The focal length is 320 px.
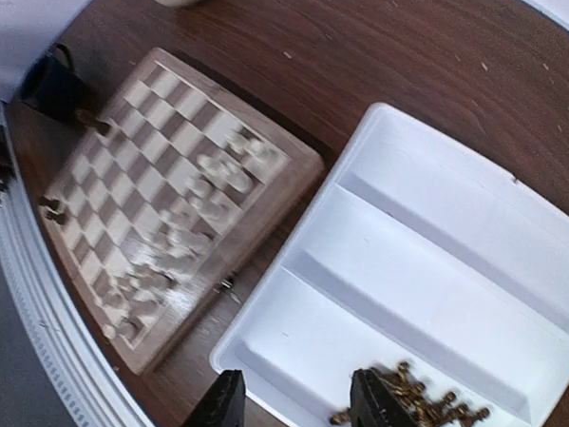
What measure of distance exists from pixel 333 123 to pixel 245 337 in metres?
0.222

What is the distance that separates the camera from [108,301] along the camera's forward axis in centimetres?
30.6

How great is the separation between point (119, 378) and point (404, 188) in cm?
37.3

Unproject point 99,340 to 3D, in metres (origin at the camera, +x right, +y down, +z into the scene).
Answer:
(-0.227, 0.155, 0.329)

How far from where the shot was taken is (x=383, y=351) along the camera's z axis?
24.8 cm

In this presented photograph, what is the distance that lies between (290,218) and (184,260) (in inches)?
4.18

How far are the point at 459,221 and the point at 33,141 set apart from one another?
0.665 meters

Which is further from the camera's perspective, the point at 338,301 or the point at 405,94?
the point at 405,94

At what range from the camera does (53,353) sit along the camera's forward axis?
1.122 ft

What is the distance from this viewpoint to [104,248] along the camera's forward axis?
1.055 feet

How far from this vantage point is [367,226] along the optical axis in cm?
27.5

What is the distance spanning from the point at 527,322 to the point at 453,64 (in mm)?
271

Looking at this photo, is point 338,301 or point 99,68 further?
point 99,68

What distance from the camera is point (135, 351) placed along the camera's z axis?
0.937ft

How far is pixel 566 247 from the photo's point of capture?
217mm

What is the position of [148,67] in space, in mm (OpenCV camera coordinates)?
(-180, -192, 370)

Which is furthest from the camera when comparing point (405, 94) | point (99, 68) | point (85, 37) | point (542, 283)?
point (85, 37)

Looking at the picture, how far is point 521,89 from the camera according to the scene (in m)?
0.264

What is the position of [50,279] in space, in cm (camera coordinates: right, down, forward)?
(-33.6, 9.3, 37.2)

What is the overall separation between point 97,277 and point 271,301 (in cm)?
20.2

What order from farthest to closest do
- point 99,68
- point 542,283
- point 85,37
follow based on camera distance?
point 85,37, point 99,68, point 542,283

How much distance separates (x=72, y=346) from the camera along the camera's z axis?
0.338 meters

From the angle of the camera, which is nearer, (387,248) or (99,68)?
(387,248)
